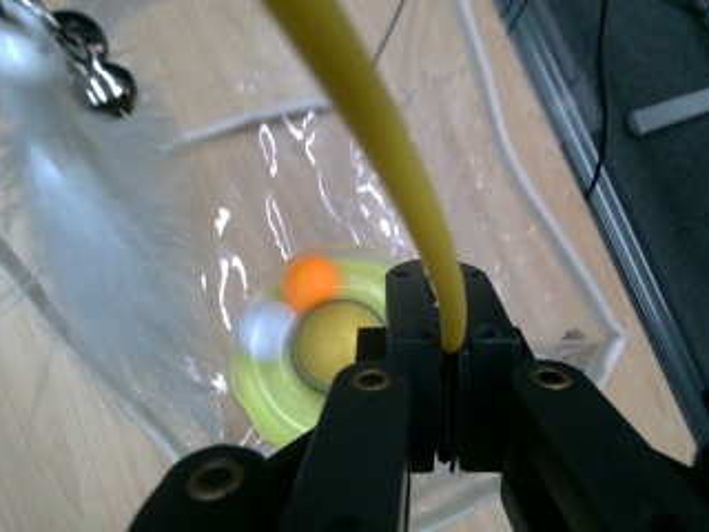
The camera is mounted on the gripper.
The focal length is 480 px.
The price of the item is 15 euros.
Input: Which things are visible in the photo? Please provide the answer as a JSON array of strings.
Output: ["black gripper", "yellow curved rod", "clear plastic bag", "green round object", "orange ball", "white ball", "white feather", "shiny metal bells", "wooden surface", "black cable"]
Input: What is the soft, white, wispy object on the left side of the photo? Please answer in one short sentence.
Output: It is a fluffy white feather.
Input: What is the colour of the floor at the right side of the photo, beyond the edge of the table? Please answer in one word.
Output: Grey
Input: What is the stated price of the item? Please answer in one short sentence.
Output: The stated price of the item is 15 euros.
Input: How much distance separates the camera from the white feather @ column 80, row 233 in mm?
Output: 358
